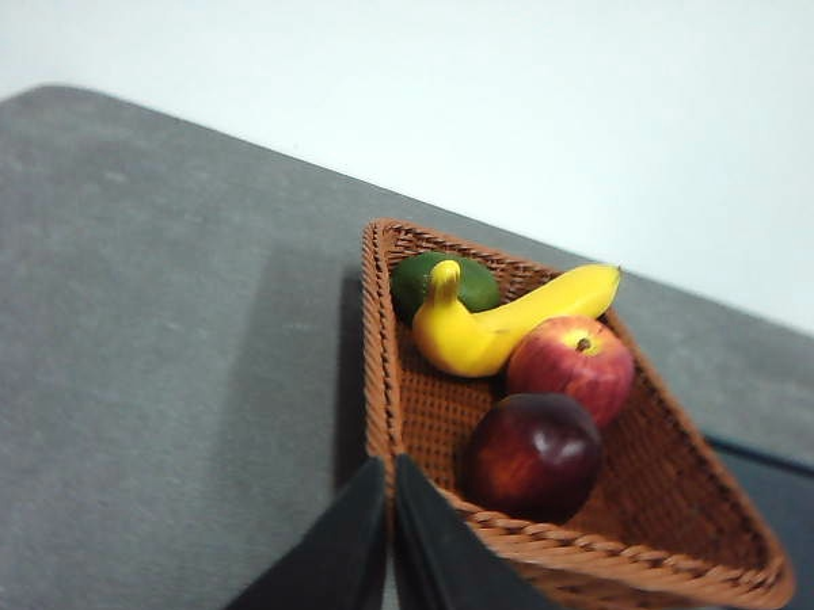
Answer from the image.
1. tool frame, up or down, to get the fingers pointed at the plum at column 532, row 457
down
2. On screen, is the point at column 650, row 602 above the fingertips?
No.
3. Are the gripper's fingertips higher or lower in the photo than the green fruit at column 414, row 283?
Lower.
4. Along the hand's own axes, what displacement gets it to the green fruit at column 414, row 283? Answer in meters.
right by 0.015 / down by 0.047 / forward by 0.291
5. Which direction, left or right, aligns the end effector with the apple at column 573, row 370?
right
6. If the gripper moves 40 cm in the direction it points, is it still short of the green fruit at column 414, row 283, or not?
No.
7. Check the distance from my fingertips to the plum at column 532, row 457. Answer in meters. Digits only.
0.170
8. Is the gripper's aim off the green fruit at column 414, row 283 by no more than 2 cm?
No.
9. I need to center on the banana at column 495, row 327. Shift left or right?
right
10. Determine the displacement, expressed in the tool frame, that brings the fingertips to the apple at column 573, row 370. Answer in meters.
right by 0.100 / down by 0.071 / forward by 0.205
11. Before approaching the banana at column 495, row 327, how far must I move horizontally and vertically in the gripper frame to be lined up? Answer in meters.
right by 0.065 / down by 0.065
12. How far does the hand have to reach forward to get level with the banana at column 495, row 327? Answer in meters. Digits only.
0.256
